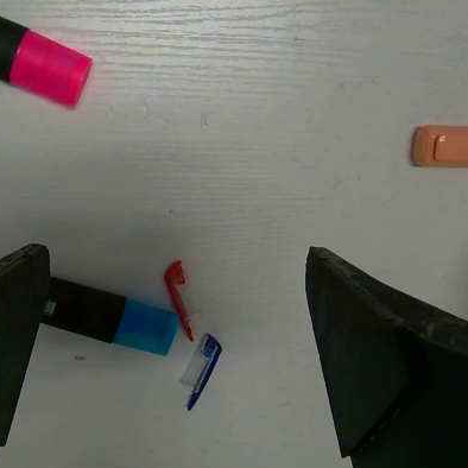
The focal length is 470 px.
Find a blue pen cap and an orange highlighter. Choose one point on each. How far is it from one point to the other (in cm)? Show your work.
Blue pen cap: at (146, 329), depth ≈ 26.0 cm
Orange highlighter: at (440, 146), depth ≈ 26.0 cm
Difference in the image plane ≈ 19.4 cm
Depth difference = 26.0 − 26.0 = 0.0 cm
Total distance = √(difference in the image plane² + depth difference²) = √(19.4² + 0.0²) = 19.4 cm
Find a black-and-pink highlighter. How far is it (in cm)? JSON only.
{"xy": [1, 48], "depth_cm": 21.4}
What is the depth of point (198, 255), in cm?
26.9
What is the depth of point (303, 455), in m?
0.313
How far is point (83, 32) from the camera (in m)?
0.232
